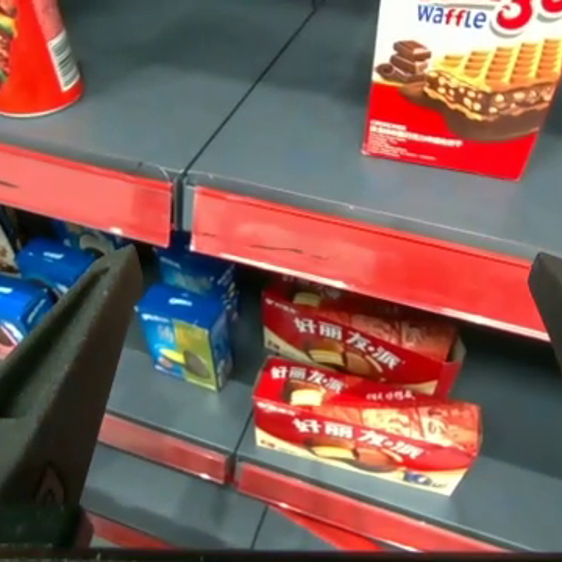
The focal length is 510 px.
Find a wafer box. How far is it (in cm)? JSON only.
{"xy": [469, 71], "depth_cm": 27.5}
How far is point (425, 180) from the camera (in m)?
0.315
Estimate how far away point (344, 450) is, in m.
0.580
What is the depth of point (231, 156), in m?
0.329
